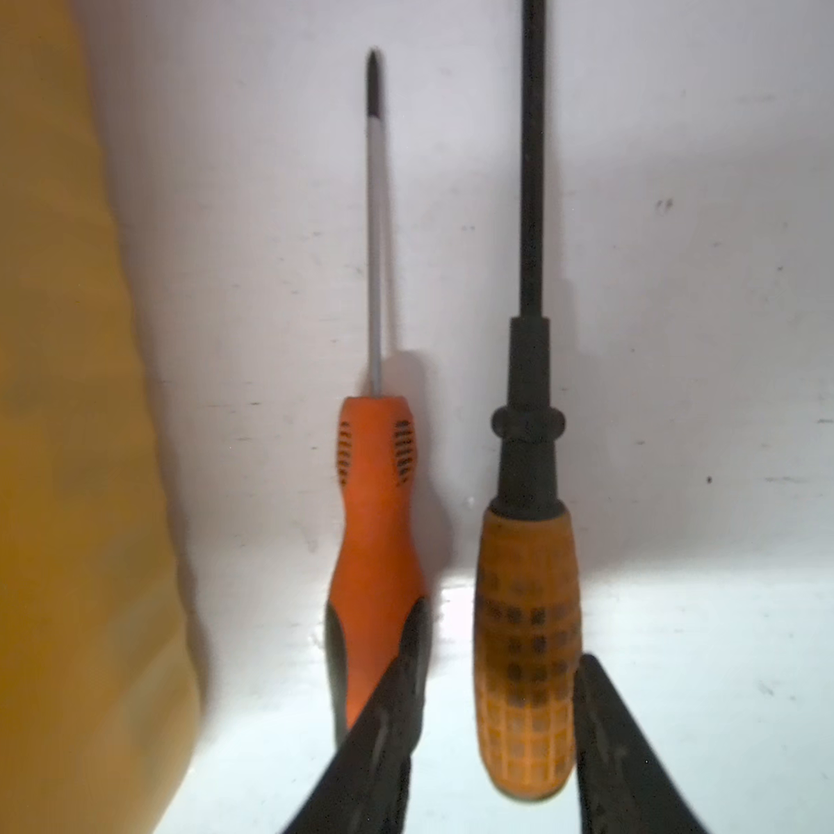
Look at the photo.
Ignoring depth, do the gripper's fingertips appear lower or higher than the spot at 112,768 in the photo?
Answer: higher
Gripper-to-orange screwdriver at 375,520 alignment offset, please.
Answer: left by 2.6 centimeters, up by 1.9 centimeters
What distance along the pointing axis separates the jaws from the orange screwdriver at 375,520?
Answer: approximately 2.3 centimeters
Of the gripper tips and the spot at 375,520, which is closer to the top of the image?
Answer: the spot at 375,520
